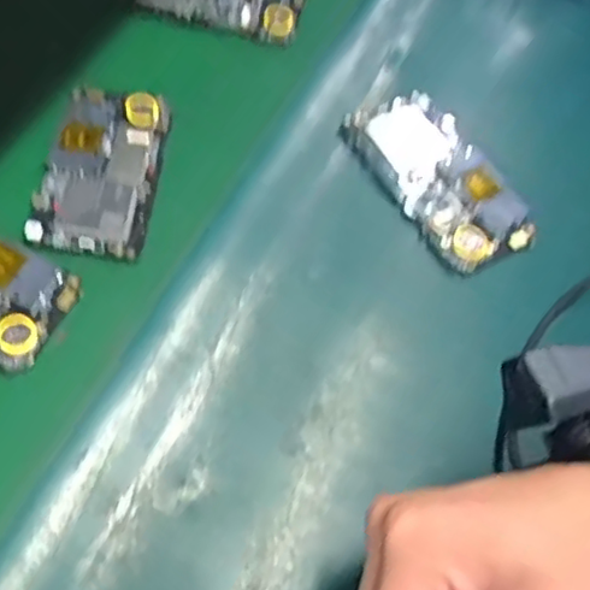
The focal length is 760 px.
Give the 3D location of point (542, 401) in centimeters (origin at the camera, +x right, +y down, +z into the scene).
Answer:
(9.5, 4.2, 30.0)

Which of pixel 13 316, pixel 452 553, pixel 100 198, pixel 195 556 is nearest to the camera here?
pixel 452 553

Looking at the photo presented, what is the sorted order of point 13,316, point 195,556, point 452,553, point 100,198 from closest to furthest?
point 452,553 → point 195,556 → point 13,316 → point 100,198

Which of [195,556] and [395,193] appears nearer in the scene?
[195,556]

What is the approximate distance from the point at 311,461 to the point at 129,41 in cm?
33.9

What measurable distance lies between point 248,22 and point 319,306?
0.791 feet

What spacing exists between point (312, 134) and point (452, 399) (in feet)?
0.65

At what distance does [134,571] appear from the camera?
330mm

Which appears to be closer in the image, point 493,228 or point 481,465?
point 481,465

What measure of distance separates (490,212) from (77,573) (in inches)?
12.29

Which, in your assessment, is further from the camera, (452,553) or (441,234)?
(441,234)

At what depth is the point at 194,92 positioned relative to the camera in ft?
1.73

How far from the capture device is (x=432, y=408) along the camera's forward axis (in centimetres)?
39.8

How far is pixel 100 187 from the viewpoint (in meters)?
0.44

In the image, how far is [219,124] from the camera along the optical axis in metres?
0.52

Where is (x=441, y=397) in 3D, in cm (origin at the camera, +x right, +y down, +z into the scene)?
(7.6, 5.4, 40.3)

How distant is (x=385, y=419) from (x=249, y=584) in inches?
4.28

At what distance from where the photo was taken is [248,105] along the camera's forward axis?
1.705 feet

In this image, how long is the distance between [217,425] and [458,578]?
0.487 ft

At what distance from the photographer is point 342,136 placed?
0.49 meters

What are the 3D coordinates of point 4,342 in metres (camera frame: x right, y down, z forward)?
(-0.149, 0.024, 0.378)

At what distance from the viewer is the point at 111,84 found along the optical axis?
544 millimetres

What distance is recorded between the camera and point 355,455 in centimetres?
37.4
